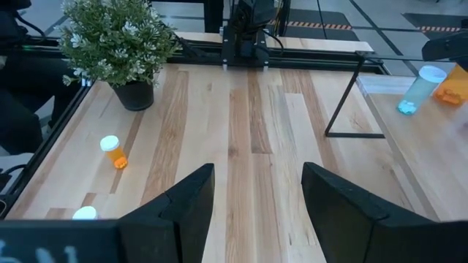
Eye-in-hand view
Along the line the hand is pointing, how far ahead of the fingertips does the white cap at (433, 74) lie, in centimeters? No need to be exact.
19 cm

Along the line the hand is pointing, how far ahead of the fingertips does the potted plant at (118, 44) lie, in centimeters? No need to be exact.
30 cm

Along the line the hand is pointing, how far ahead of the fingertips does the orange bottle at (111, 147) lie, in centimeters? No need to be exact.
24 cm

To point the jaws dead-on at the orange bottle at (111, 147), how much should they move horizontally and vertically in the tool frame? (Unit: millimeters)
205 mm left; 93 mm down

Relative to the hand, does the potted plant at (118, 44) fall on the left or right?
left

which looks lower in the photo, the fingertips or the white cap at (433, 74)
the fingertips

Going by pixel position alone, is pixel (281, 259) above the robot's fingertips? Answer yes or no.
no

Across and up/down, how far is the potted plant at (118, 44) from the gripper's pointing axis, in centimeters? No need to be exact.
20 cm left; 6 cm up

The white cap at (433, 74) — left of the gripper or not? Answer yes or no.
no

